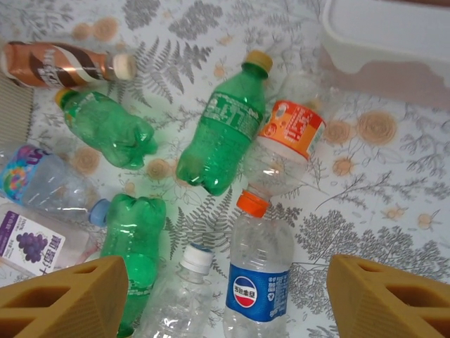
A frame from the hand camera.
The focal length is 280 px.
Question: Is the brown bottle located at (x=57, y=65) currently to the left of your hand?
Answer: yes

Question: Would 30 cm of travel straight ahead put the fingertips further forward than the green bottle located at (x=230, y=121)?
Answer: yes

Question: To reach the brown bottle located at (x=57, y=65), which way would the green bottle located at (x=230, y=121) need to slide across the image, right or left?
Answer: left

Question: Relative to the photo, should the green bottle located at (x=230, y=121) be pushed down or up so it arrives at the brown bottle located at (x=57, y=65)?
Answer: up

